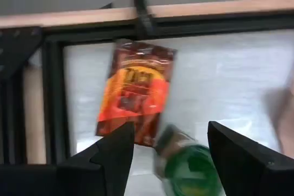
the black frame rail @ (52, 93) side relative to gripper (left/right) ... left
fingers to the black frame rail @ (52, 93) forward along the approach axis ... 106 mm
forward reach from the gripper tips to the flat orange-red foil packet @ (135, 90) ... 107 mm
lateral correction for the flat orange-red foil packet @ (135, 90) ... left by 36 mm
